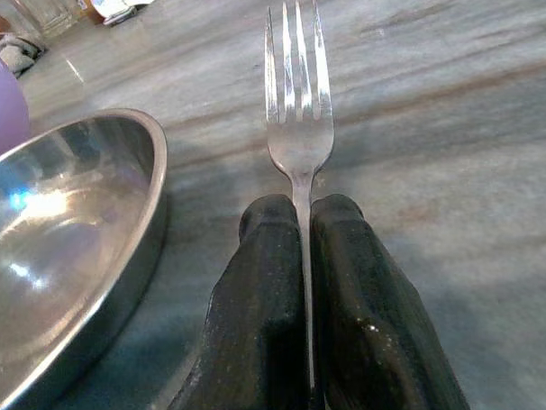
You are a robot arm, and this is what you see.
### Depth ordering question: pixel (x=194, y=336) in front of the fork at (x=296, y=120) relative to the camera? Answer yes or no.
Yes.

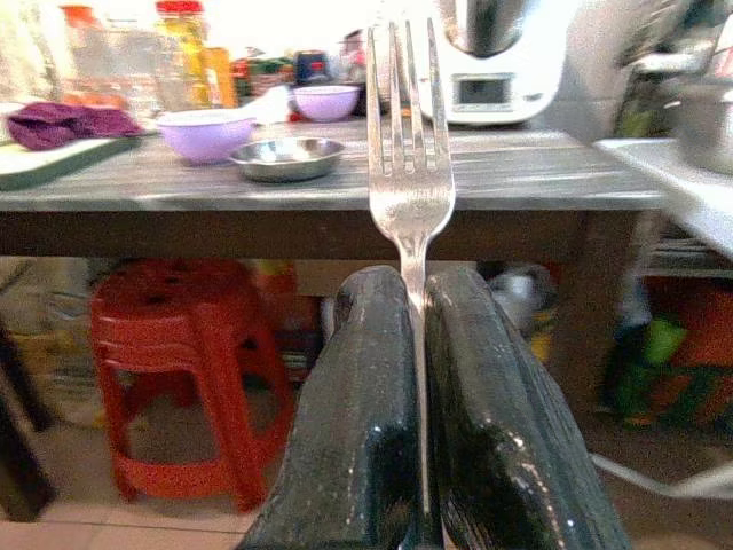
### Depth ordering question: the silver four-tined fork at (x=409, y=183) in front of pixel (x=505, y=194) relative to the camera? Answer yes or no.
Yes.

